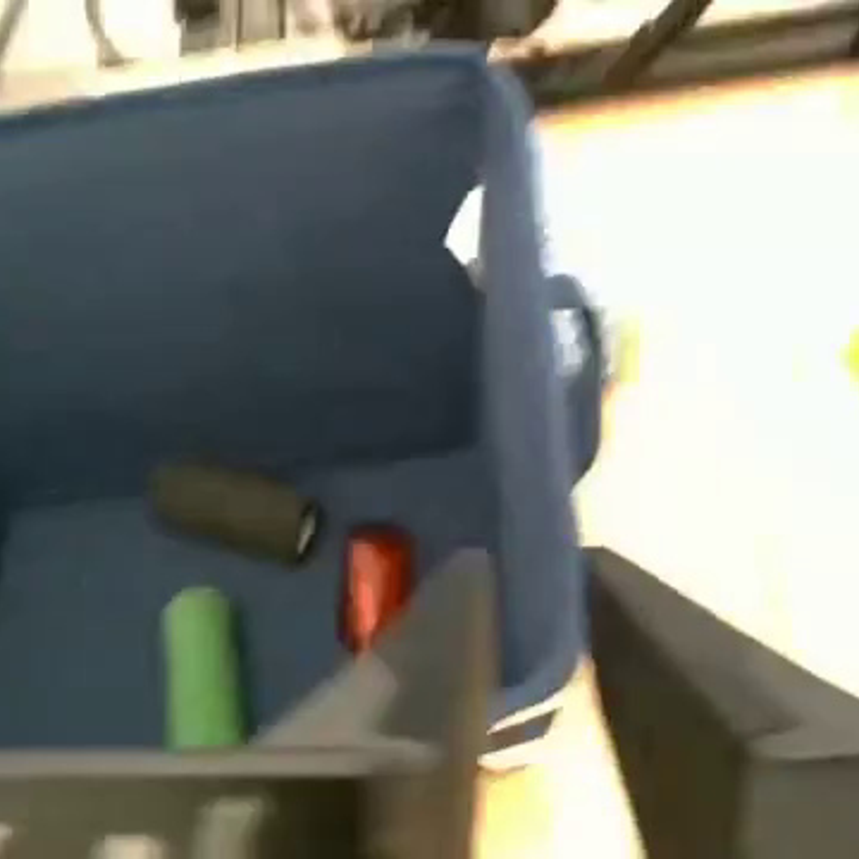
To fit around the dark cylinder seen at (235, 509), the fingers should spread 4 centimeters.
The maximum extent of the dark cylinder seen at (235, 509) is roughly 11 centimeters.
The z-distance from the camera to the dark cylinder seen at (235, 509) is 46 centimeters.
